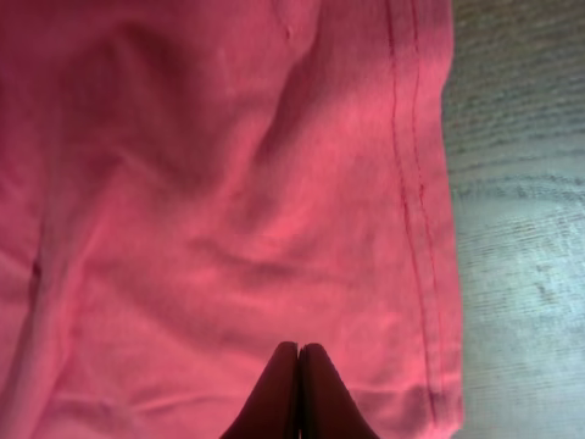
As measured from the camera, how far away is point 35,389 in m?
0.19

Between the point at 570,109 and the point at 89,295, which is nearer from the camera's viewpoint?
the point at 570,109

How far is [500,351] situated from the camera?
0.15m

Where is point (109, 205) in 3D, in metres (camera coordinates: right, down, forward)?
(-0.067, -0.005, 0.144)

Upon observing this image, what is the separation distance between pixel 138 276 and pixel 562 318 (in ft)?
0.53

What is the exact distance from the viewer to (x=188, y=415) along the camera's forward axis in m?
0.18

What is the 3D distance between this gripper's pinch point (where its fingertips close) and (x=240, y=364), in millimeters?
81

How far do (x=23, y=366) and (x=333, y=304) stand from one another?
0.15 metres

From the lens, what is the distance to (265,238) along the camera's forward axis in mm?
144

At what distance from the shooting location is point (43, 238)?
154 mm

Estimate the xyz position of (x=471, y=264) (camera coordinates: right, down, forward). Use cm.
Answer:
(6.4, 1.6, 13.9)

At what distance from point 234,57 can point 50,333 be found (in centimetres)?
14.0

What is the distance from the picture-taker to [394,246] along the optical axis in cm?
13.9

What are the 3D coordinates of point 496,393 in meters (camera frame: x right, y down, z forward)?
(0.086, 0.073, 0.164)

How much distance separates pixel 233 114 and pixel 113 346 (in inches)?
4.52

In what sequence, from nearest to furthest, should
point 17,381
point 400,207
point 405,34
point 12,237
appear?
point 405,34 → point 400,207 → point 12,237 → point 17,381

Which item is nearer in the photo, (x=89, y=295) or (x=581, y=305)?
(x=581, y=305)

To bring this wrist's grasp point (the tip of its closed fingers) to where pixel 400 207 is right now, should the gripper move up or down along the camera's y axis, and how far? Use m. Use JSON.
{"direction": "up", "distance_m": 0.038}

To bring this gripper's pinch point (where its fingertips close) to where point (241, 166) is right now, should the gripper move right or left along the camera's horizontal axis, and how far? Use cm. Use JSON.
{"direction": "left", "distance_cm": 1.8}

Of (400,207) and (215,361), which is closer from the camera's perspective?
(400,207)

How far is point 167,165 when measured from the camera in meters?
0.14

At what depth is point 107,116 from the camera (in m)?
0.13

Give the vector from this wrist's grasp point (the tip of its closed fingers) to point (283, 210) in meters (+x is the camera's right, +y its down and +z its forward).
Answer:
(-0.004, -0.038, 0.044)

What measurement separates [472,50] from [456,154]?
0.099ft

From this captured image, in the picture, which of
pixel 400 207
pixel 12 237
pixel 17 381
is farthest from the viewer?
pixel 17 381

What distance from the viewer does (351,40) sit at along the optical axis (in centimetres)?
11.2

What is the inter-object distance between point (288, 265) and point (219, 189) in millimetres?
37
